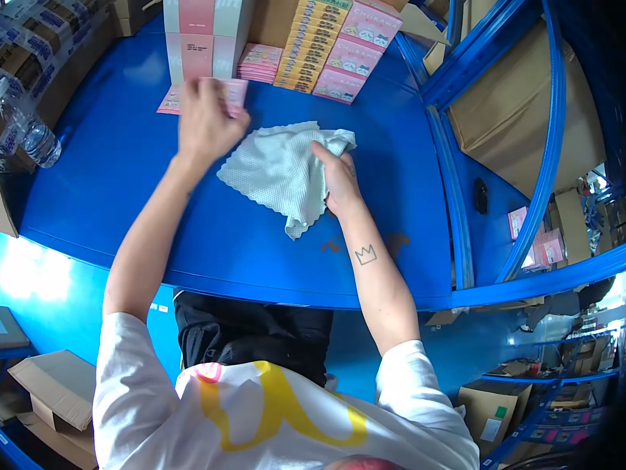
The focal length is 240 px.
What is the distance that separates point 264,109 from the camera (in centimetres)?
40.7

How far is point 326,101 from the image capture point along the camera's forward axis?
0.475 meters

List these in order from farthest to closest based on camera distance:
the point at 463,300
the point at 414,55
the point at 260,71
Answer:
the point at 414,55, the point at 463,300, the point at 260,71

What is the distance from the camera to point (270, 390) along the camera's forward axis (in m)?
0.315

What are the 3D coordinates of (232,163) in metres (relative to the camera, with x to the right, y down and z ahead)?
(-0.129, -0.114, 0.359)

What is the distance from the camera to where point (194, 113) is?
264mm

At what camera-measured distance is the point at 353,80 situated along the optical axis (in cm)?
41.2

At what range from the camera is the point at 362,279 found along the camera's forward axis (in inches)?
13.96

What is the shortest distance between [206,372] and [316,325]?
32.5 centimetres

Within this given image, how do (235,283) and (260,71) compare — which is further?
(260,71)

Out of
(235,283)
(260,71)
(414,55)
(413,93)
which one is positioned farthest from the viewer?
(414,55)

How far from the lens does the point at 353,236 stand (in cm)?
35.3

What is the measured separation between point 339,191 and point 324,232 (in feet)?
0.256

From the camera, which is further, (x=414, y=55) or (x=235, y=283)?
(x=414, y=55)

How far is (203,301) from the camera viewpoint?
1.620 feet

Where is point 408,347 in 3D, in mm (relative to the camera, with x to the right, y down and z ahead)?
(142, 166, 307)

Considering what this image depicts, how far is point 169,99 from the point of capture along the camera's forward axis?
0.338 metres

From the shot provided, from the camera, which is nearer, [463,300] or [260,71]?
[260,71]

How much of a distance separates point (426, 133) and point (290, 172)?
444 mm

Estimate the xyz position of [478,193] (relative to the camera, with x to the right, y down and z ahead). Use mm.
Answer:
(462, -106, 543)

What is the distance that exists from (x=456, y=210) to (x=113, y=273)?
2.182 feet

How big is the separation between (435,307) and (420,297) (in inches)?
2.13

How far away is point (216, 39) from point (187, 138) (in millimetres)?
188
